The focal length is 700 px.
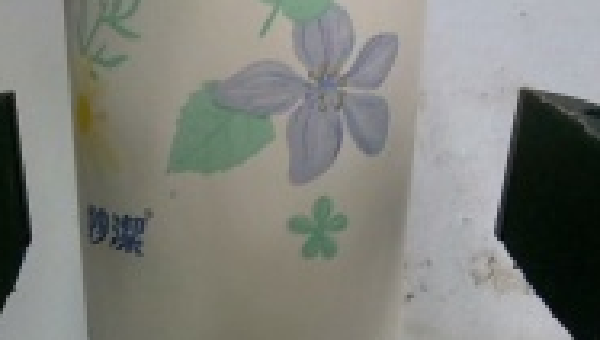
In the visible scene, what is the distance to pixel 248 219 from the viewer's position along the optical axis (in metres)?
0.084

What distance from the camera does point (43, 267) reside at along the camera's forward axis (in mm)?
196

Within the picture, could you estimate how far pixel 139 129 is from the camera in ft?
0.274

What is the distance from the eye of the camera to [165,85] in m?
0.081

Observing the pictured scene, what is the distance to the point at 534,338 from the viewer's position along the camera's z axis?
226 mm

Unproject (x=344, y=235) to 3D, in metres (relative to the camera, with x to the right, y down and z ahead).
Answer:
(0.005, 0.008, 0.088)

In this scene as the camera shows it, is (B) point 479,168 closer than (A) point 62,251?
No

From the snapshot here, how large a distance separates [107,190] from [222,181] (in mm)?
16

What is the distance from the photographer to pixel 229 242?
0.277ft

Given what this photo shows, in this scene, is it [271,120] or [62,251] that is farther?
[62,251]

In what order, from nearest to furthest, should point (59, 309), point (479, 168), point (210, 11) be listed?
1. point (210, 11)
2. point (59, 309)
3. point (479, 168)

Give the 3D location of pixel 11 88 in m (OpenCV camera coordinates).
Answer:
(-0.096, -0.027, 0.221)

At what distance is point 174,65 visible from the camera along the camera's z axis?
0.264 ft

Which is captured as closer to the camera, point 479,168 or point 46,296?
point 46,296

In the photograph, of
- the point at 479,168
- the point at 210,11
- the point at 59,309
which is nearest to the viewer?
the point at 210,11

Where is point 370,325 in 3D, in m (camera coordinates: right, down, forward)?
(0.009, 0.021, 0.094)

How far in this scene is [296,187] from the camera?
8.4cm

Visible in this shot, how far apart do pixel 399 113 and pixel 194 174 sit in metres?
0.027

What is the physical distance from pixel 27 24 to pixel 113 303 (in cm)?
17.3

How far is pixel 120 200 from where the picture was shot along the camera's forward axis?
0.087 meters

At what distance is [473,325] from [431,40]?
0.110 meters

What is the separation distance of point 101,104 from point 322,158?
0.093 ft
